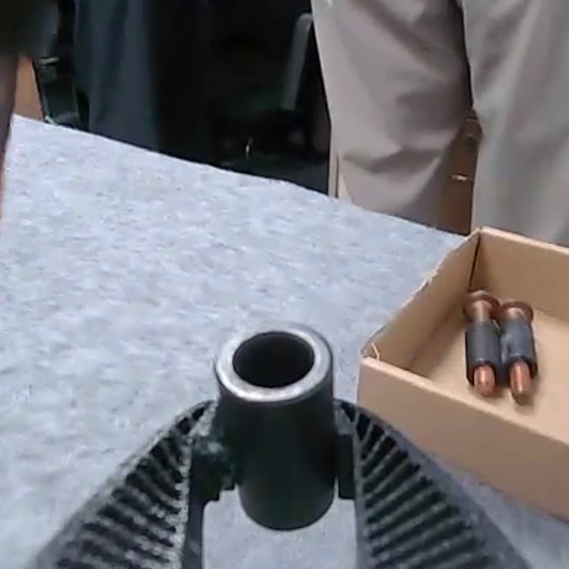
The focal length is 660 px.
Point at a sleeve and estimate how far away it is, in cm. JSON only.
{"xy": [275, 401], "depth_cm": 10.4}
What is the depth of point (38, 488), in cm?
27.5
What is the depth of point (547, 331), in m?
0.369
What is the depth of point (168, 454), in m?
0.108
